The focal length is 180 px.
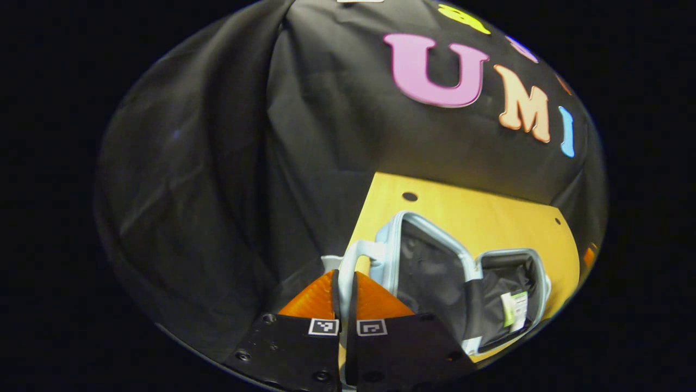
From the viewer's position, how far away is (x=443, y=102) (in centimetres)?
38.4

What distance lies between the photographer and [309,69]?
1.312 feet

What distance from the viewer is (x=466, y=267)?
25.9 cm

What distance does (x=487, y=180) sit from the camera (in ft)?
1.724

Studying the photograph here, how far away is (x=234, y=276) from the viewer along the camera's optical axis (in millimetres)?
461

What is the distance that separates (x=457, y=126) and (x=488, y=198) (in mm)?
354

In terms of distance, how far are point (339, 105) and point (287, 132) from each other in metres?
0.218

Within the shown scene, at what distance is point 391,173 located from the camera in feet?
2.079

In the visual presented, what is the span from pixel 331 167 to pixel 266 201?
11.60 inches

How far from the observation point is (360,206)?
752 mm

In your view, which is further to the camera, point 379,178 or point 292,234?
point 292,234

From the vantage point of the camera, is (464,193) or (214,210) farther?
(464,193)

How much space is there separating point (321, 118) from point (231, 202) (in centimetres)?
42.4

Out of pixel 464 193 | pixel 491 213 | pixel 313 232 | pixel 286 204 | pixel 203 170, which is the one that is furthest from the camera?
pixel 313 232

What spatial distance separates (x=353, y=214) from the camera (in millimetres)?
796

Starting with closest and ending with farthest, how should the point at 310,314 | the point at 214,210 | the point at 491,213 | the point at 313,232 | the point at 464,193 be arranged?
the point at 310,314 → the point at 214,210 → the point at 491,213 → the point at 464,193 → the point at 313,232

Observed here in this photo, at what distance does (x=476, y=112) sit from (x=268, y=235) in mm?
931

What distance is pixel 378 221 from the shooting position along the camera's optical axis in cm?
45.6

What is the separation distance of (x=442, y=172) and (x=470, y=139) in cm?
18.4

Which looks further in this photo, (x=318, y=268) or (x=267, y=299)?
(x=318, y=268)

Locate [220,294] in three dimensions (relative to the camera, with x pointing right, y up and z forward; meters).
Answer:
(-0.425, -0.360, 0.379)

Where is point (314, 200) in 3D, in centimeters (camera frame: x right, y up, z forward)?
(-15.2, -0.7, 77.9)

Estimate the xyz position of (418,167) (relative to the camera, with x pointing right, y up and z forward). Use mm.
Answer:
(259, 131, 584)
